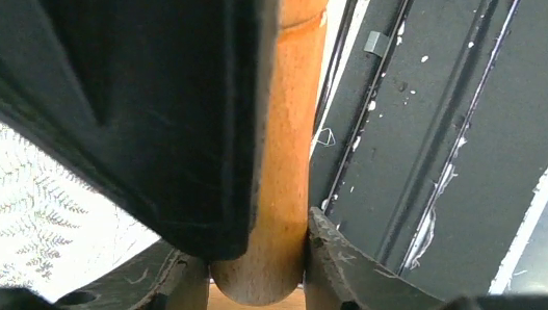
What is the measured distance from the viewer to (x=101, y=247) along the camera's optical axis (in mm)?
317

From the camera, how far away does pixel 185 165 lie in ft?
0.211

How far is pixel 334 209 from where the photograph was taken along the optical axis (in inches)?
11.86

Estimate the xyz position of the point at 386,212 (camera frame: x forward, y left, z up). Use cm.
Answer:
(29.9, -7.5, -3.9)

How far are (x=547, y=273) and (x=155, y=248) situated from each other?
289 millimetres

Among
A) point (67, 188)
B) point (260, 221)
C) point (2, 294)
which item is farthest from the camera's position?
point (67, 188)

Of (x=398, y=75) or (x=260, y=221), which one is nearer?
(x=260, y=221)

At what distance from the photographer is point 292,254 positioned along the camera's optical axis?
0.120 meters

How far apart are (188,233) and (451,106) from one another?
0.248 m

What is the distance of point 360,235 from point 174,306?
0.235m

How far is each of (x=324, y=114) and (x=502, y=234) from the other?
0.459 feet

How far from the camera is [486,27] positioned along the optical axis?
0.911 ft

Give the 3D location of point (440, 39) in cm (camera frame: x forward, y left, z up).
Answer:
(28.1, -10.4, 7.2)

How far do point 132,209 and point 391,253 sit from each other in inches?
10.14

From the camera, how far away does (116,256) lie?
31.7 centimetres

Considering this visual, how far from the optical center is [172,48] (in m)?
0.049

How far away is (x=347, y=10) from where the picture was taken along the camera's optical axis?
11.11 inches

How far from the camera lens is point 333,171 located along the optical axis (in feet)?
0.980

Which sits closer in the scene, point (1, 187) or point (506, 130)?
point (506, 130)

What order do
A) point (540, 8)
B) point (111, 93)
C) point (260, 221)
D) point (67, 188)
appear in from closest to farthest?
1. point (111, 93)
2. point (260, 221)
3. point (540, 8)
4. point (67, 188)

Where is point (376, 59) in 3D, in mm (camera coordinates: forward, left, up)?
(287, -66, 61)

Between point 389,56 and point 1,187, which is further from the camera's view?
point 1,187

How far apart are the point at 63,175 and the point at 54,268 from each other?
71mm
